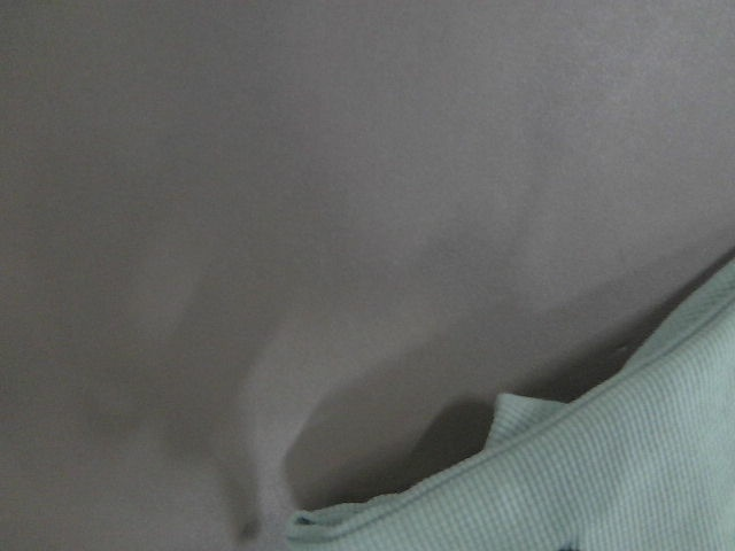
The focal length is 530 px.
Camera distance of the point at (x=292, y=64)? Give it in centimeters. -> 14.4
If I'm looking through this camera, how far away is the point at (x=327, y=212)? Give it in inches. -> 5.9
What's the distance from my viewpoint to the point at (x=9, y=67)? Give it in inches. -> 5.2
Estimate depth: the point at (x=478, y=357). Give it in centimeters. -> 16.1
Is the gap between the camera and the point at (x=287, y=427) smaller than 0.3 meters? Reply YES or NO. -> YES
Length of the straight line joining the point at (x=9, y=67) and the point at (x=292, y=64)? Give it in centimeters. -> 7.1
